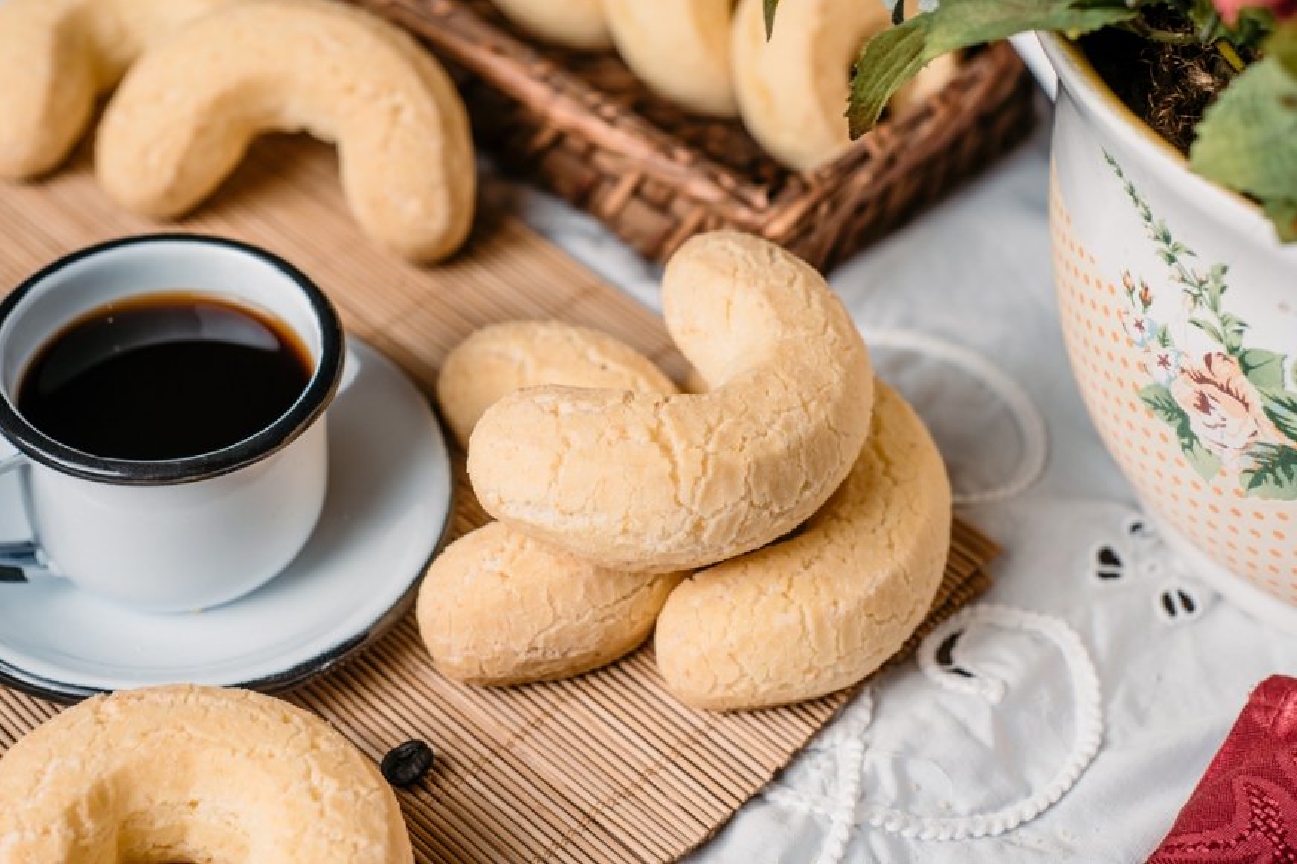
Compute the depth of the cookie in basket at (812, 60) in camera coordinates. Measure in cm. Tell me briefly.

Roughly 59.4 cm.

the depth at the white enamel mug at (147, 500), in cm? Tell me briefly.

46.8 cm, roughly.

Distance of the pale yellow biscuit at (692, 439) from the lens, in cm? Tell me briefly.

Roughly 45.8 cm.

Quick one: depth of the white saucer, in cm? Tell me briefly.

49.3 cm or so.

